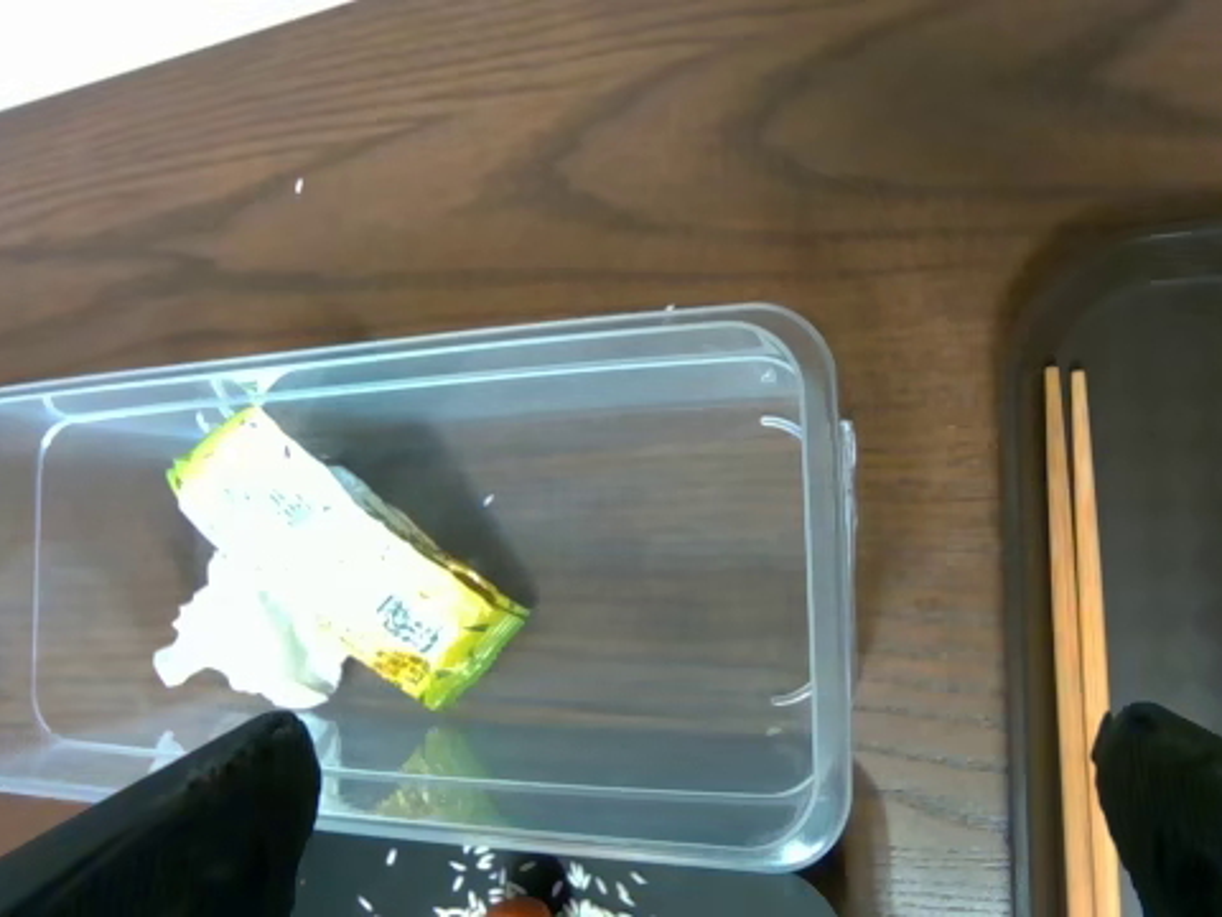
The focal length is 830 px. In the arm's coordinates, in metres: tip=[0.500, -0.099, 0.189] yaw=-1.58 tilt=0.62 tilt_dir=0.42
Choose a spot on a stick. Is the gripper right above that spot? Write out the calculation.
Stick: at (1090, 571)
Going straight down, the gripper lands at: (825, 649)
Gap right in the picture ≈ 0.069 m
Gap up in the picture ≈ 0.016 m
Picture right, in the arm's axes = (cos(yaw), sin(yaw)) = (cos(-1.58), sin(-1.58)) = (-0.009, -1.000)
Picture up, in the arm's axes = (-sin(yaw), cos(yaw)) = (1.000, -0.009)
Move = gap right · picture right + gap up · picture up = 0.069 · (-0.009, -1.000) + 0.016 · (1.000, -0.009) = (0.015, -0.069) m
New position = tip + move = (0.500, -0.099) + (0.015, -0.069) = (0.515, -0.168) m
Length of the move = √(0.015² + (-0.069)²) = 0.071 m
Lined up (within 0.02 m)? 0.071 ≥ 0.02, so no
